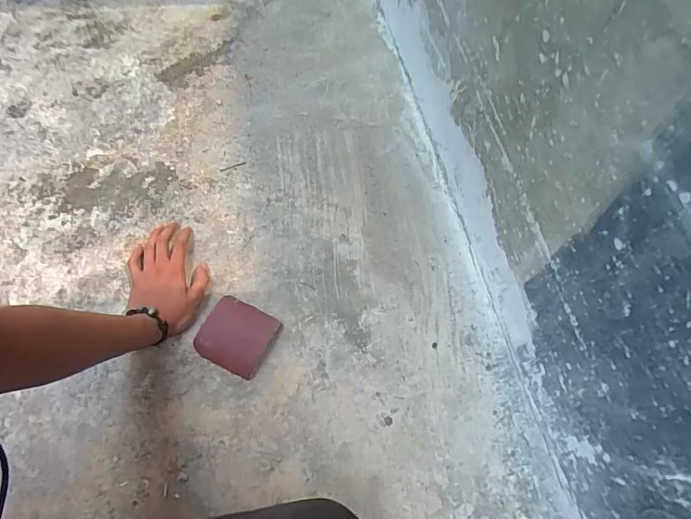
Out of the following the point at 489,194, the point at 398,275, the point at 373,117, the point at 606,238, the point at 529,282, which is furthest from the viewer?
the point at 373,117

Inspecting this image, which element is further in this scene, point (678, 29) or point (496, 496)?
point (496, 496)

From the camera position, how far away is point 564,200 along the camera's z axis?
0.481 metres

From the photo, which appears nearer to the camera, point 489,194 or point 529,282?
point 529,282

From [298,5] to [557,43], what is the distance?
65.0 centimetres

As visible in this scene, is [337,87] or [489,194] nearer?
[489,194]

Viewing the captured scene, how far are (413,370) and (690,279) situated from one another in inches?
14.22

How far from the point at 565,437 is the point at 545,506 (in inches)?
3.82

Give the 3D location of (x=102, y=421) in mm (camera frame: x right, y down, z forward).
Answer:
(-332, 221, 573)

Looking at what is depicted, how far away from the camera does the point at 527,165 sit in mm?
534

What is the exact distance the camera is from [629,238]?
15.89 inches

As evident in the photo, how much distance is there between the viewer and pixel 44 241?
66.9cm

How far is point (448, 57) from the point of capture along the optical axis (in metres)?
0.696

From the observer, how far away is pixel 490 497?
579mm

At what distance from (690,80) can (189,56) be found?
2.632 feet

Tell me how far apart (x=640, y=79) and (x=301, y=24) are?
28.30 inches

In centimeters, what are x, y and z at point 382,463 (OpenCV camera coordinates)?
(4.7, 26.9, 58.8)

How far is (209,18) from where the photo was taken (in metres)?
0.872

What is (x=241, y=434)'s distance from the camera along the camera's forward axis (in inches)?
22.98

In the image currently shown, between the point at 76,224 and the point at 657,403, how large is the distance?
784 mm

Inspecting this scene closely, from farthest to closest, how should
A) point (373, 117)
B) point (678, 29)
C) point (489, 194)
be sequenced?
point (373, 117)
point (489, 194)
point (678, 29)

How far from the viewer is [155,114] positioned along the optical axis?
0.786 meters

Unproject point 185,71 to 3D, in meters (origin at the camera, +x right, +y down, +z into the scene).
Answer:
(-0.308, -0.359, 0.819)
